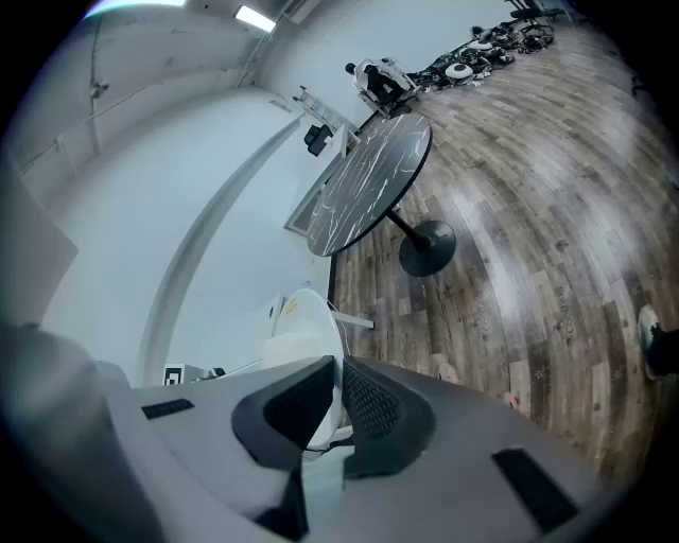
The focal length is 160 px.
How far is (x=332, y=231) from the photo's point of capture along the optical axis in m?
0.636

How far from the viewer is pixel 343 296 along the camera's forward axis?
1642 millimetres

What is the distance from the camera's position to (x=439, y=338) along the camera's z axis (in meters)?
0.781

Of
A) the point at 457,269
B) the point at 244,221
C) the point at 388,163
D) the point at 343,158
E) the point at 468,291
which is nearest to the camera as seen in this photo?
the point at 388,163

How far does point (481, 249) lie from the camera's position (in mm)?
735

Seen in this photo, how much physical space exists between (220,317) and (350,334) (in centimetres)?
106.2

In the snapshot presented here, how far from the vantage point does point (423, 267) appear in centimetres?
100.6

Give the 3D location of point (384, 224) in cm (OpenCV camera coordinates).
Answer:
(43.2, -49.3, 149.7)

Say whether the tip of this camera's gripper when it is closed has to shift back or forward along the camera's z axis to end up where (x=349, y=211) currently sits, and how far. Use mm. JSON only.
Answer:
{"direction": "forward", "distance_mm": 473}

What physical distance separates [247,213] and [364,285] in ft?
4.402

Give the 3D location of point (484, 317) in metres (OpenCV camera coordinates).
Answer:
(0.722, 0.217, 0.628)

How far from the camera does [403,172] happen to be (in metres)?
0.398

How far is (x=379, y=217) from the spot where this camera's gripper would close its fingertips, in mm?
399

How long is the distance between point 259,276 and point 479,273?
1578 mm

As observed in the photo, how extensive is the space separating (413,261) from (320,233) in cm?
71.7

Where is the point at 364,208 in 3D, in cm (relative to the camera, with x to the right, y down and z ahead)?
(7.9, -21.8, 50.1)

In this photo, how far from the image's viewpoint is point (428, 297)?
0.927 m

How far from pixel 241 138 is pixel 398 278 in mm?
2542

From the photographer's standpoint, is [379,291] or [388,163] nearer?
[388,163]

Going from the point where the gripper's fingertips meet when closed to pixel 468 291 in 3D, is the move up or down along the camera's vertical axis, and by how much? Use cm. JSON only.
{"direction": "down", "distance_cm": 3.8}

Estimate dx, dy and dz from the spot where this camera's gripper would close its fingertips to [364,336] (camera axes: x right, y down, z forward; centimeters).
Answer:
(20.0, 44.9, 112.8)

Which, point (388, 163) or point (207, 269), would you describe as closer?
point (388, 163)

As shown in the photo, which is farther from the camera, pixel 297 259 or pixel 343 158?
pixel 297 259

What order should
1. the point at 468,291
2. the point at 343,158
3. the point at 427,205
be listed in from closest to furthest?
the point at 468,291
the point at 343,158
the point at 427,205

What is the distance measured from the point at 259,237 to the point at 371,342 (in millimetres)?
1369

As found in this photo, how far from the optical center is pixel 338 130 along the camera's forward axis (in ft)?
4.624

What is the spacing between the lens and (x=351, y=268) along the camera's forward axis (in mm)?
1688
